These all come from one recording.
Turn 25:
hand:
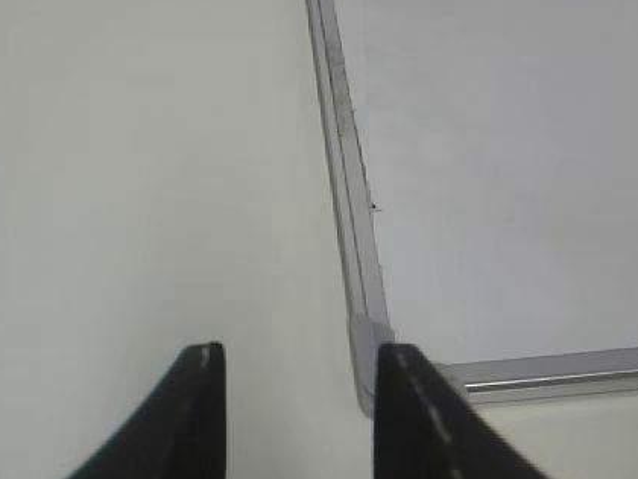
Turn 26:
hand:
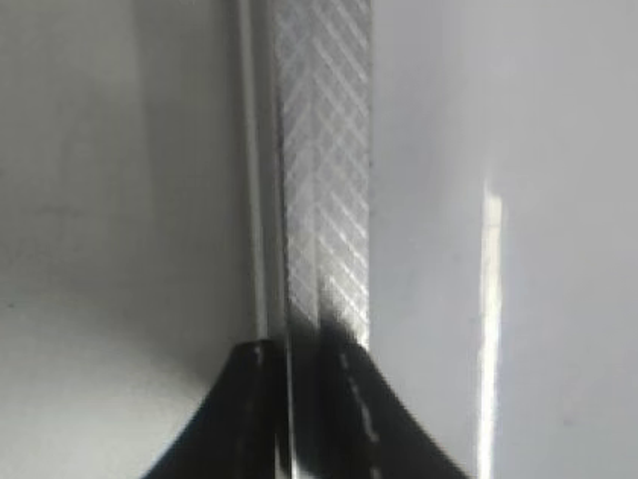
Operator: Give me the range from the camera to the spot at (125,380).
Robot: 12.6 cm
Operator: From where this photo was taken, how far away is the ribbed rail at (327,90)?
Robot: 11.4 cm
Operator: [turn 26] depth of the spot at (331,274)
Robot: 12.3 cm
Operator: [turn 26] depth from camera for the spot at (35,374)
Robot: 12.1 cm
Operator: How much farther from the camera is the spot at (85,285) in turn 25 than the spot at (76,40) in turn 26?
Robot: 30.3 cm
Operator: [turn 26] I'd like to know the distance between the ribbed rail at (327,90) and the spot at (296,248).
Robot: 2.6 cm
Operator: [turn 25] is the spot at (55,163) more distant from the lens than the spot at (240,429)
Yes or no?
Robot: yes
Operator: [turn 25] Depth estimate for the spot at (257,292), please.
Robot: 40.0 cm
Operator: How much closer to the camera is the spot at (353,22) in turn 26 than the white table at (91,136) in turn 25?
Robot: 36.0 cm
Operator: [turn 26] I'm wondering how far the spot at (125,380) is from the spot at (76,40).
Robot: 5.7 cm
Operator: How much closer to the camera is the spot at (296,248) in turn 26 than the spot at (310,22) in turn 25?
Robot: 40.0 cm
